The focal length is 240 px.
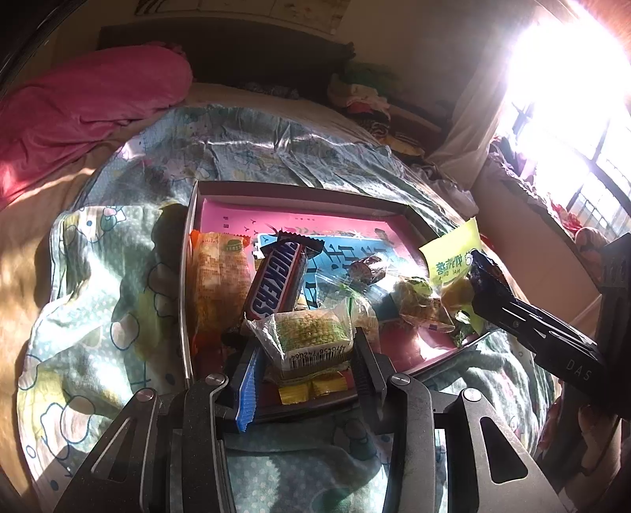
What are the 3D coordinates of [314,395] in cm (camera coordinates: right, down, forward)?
(0.2, 6.7, 11.9)

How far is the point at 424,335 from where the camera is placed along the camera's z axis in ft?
0.676

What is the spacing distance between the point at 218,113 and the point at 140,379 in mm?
549

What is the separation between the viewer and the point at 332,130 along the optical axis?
78.3 centimetres

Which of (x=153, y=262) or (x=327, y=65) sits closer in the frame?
(x=153, y=262)

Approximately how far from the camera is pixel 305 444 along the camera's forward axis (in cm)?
11.8

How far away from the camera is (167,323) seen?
0.143 metres

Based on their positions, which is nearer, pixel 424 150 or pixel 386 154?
pixel 386 154

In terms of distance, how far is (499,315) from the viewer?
12.7 cm

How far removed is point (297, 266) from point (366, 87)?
1766 mm

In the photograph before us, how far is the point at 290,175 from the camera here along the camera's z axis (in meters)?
0.364

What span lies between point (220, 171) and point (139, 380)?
0.926 feet

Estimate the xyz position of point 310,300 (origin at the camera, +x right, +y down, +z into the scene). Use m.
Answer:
(0.000, 0.024, 0.193)

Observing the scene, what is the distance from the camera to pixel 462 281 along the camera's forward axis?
160 mm

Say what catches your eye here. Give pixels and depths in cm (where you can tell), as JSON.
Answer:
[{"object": "clear-wrapped green cake", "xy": [311, 333]}, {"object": "orange snack bag", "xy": [221, 284], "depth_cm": 15.1}, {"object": "yellow-green packet", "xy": [453, 252], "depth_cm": 17.7}, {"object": "tray", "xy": [185, 280], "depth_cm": 14.5}]

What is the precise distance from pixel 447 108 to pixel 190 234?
7.138 feet

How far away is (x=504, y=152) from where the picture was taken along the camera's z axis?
54.95 inches

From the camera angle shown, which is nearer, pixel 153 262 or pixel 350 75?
pixel 153 262
